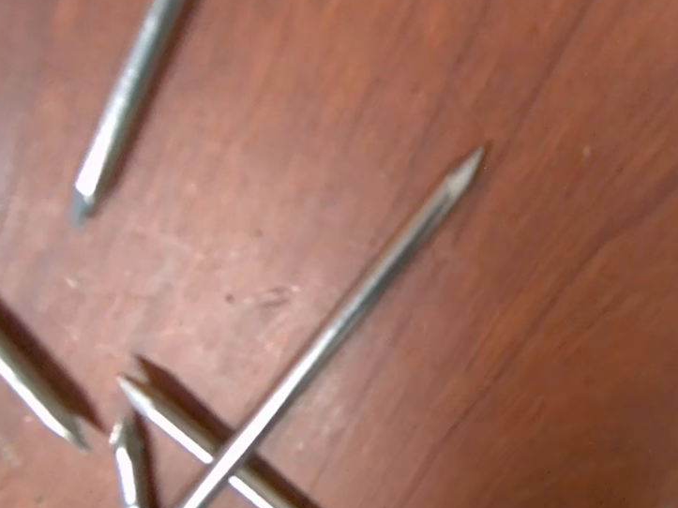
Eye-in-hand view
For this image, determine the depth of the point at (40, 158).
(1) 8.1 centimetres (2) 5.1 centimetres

1

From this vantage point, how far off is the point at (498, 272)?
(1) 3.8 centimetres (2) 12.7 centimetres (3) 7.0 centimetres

3

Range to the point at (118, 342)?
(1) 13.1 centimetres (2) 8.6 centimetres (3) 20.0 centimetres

2

